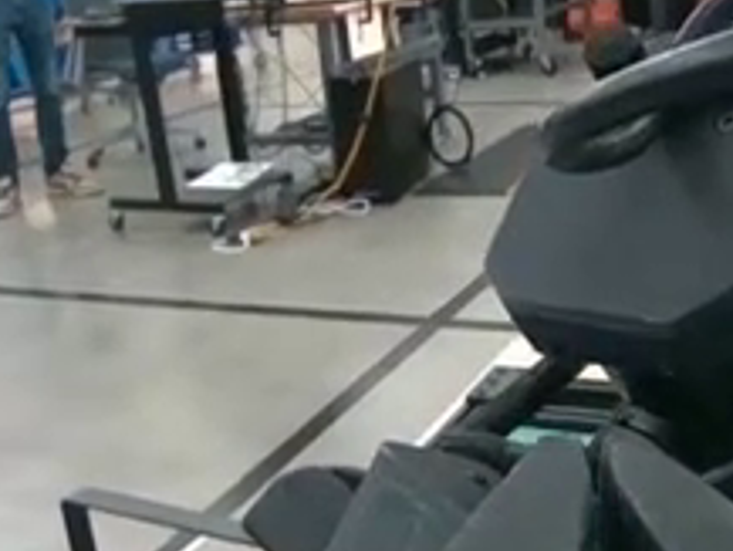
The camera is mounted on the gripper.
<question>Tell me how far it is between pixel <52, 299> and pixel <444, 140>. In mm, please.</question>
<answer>1939</answer>
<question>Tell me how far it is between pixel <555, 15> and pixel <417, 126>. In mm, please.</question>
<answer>1561</answer>
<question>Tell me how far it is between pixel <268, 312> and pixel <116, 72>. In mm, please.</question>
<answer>2290</answer>
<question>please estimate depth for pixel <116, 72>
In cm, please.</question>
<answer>543.3</answer>
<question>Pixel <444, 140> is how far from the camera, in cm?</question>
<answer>508.5</answer>
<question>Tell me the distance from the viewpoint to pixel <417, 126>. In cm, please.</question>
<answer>488.8</answer>
